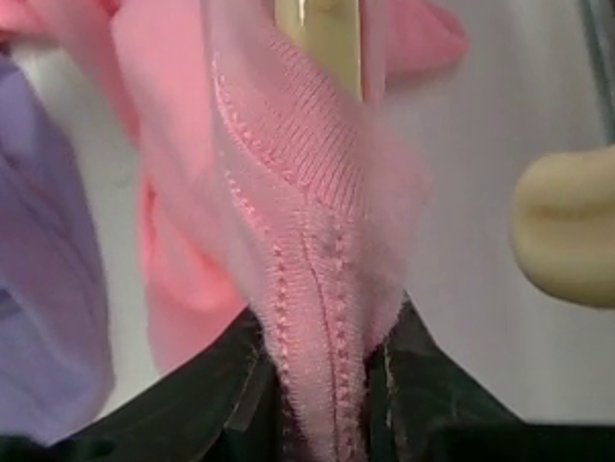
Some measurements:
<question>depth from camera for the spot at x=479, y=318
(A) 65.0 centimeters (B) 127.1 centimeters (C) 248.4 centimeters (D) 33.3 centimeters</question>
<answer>(D)</answer>
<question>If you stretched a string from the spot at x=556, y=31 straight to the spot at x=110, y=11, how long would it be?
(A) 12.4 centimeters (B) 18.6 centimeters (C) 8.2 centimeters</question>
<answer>(B)</answer>
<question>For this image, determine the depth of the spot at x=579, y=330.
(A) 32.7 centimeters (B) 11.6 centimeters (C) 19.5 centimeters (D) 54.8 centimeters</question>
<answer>(A)</answer>
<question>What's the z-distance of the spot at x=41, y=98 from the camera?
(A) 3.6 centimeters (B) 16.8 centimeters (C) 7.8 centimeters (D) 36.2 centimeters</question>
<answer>(D)</answer>
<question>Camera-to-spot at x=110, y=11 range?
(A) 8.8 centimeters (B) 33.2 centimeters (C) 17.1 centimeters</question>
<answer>(B)</answer>
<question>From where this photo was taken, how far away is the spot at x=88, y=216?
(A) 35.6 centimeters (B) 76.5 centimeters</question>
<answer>(A)</answer>
